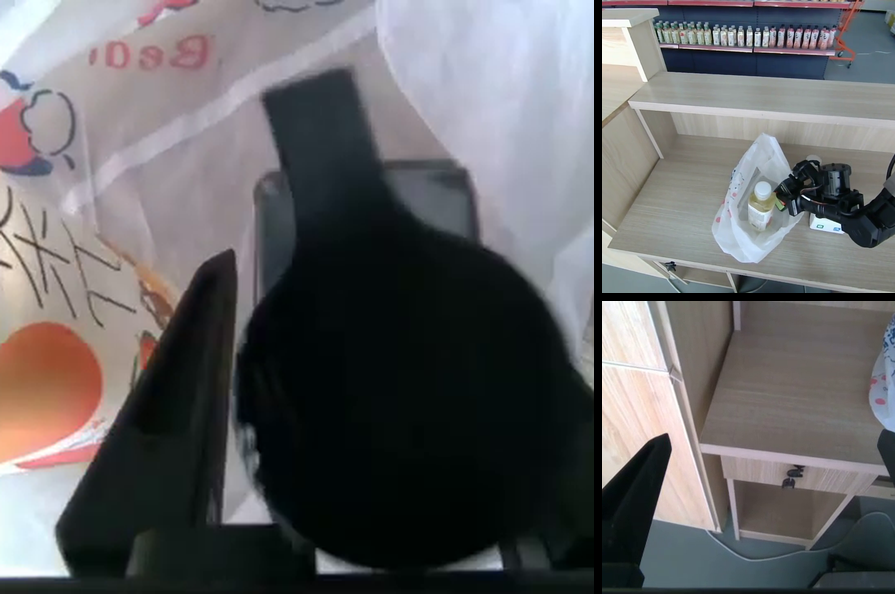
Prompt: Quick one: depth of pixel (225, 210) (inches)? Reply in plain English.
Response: The depth is 7.6 inches.

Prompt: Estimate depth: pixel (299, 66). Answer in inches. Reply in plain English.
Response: 7.7 inches, roughly.

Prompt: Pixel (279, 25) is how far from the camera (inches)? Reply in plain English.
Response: Its depth is about 7.7 inches.

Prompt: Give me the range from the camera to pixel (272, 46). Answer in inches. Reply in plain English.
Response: 7.7 inches or so.

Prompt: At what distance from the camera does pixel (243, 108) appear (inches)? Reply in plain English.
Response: Around 7.8 inches.

